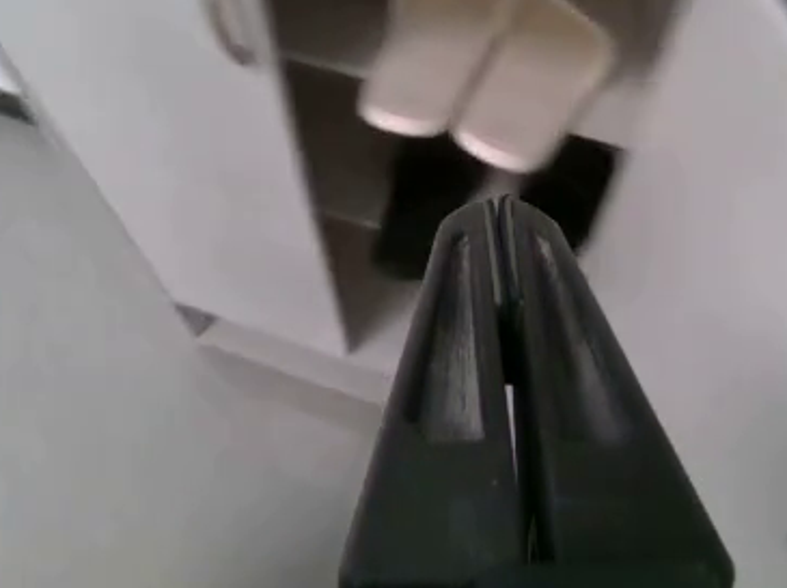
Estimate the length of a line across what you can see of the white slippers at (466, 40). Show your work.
Real size ≈ 17.7 cm
Opposite edges: (390, 17), (602, 83)
Size in pixels = √((602 - 390)² + (83 - 17)²) = 222 px
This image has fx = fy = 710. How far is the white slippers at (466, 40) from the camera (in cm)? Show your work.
Distance = focal length × real size / size in pixels = 710 × 17.7 / 222 = 56.6 cm
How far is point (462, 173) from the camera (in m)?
0.77
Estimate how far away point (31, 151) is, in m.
1.28
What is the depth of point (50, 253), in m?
1.19
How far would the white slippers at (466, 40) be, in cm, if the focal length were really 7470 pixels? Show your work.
Distance = focal length × real size / size in pixels = 7470 × 17.7 / 222 = 595.6 cm
